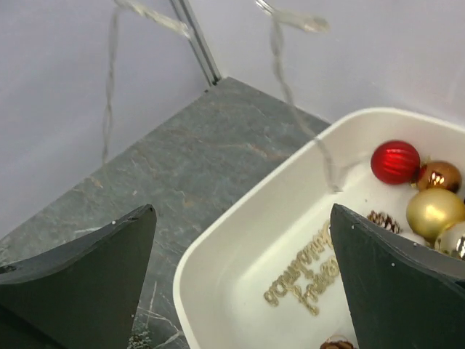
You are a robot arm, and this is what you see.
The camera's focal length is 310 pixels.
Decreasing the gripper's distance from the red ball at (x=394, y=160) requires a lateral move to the right.
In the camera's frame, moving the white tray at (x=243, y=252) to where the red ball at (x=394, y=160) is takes 18.4 cm right, 11.5 cm up and 1.7 cm back.
